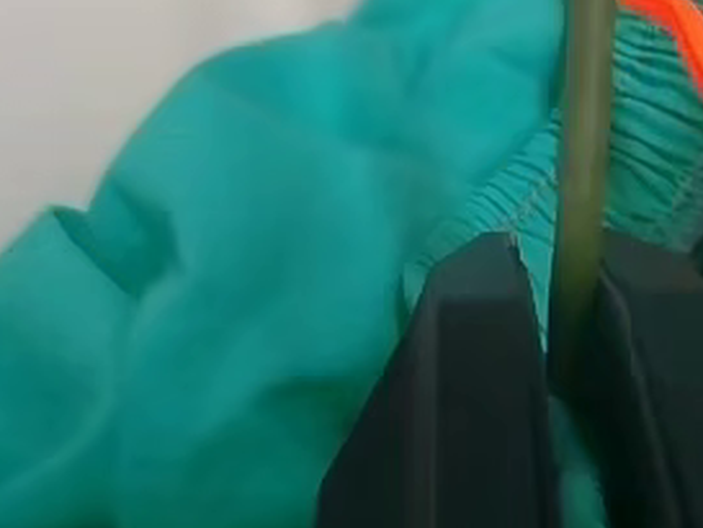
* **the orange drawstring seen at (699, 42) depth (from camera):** 10.7 cm
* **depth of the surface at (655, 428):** 6.6 cm
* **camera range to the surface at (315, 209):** 10.9 cm
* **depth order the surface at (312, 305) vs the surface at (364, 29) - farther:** the surface at (364, 29)
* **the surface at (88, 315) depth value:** 10.9 cm
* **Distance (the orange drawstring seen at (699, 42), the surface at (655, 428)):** 5.7 cm
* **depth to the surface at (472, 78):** 11.9 cm
